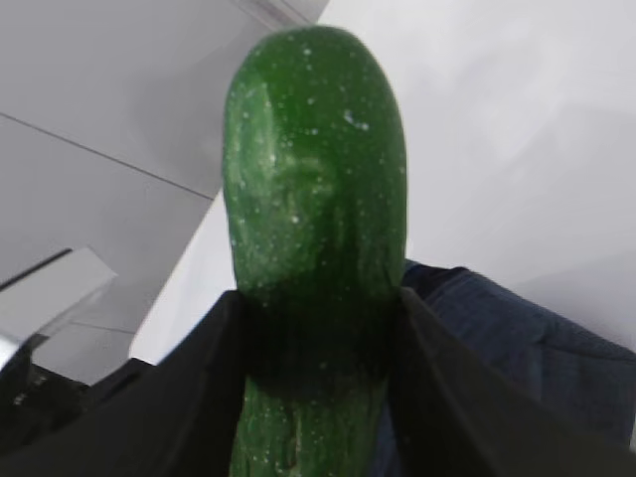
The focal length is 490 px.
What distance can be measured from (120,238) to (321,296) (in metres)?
1.219

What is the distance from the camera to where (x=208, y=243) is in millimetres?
677

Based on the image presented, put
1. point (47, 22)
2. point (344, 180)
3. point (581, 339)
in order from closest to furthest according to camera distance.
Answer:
1. point (344, 180)
2. point (581, 339)
3. point (47, 22)

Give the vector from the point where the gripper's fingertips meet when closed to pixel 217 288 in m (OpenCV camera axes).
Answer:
(-0.131, 0.062, 0.504)

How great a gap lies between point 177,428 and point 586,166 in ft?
1.164

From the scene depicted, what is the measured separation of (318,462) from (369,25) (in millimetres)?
553

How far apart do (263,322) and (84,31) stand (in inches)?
37.35

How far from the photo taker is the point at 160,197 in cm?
118.3

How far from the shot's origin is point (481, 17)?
0.461 metres

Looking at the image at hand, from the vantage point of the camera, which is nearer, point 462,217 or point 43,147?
point 462,217

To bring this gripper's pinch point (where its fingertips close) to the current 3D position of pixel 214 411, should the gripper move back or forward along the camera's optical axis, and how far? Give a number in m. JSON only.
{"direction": "back", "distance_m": 0.038}

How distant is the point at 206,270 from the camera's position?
65.8 centimetres

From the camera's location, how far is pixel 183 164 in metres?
1.133

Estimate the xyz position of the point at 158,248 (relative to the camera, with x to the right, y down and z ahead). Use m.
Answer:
(-0.421, 0.074, 1.273)

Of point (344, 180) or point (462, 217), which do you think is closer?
point (344, 180)

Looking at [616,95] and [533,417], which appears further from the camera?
[616,95]

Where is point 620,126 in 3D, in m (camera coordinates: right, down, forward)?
(0.207, -0.065, 0.340)

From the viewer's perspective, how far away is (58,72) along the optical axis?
910 mm

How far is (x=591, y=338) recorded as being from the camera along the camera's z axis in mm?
274

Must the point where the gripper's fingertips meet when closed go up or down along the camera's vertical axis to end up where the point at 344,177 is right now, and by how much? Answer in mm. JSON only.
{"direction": "up", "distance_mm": 34}

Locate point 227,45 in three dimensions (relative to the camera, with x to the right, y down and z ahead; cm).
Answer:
(-18.5, -34.9, 97.6)

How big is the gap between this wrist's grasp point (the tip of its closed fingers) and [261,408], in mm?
23

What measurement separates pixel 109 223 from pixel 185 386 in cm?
120.0

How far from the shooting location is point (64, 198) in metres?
1.094

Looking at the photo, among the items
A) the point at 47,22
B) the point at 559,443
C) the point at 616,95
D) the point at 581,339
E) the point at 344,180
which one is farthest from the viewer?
the point at 47,22

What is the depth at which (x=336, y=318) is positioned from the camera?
0.101 metres

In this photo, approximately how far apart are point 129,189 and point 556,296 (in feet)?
3.330
